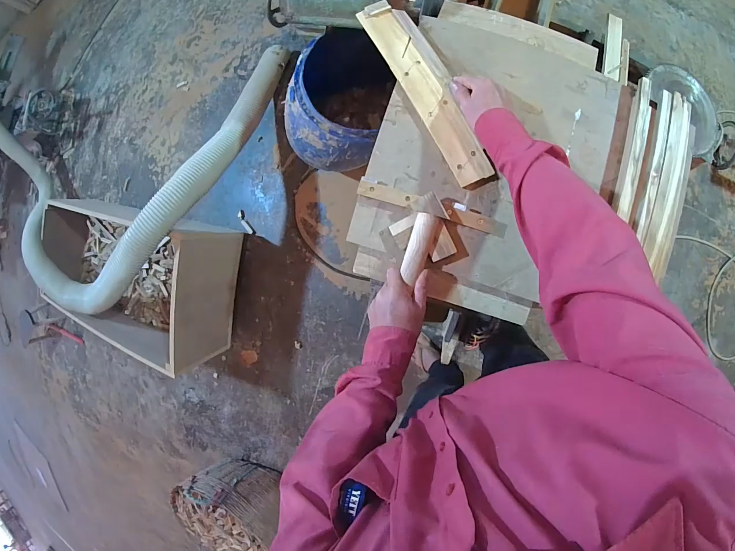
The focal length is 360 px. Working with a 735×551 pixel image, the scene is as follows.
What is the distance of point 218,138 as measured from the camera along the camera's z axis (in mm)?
1222

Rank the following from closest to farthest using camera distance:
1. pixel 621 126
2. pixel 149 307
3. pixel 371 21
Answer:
pixel 621 126
pixel 371 21
pixel 149 307

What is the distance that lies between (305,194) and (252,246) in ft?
1.16

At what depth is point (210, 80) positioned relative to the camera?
63.25 inches

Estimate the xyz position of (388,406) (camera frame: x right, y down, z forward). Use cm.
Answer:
(2.6, 18.6, 48.4)

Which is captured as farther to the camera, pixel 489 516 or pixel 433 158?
pixel 433 158

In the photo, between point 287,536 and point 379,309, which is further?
point 379,309

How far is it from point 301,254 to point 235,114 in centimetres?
67.6

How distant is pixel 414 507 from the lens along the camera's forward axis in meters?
0.26

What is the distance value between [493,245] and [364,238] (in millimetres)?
229

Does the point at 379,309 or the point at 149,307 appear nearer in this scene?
the point at 379,309

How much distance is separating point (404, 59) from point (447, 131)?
17.1cm

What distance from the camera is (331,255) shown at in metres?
1.55

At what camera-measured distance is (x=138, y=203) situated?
5.719 ft

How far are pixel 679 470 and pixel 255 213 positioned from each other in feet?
5.57

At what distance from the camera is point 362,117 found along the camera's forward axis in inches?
47.93

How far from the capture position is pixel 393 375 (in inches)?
20.49

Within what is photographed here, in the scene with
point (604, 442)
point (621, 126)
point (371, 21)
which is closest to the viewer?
point (604, 442)

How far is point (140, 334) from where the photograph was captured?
144.3cm

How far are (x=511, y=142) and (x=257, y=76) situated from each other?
1.34 meters

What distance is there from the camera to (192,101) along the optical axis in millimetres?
1651

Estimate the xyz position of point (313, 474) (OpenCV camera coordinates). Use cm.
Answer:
(-6.7, 22.0, 35.2)

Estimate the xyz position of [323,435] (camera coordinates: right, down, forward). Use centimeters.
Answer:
(-5.8, 19.4, 40.5)
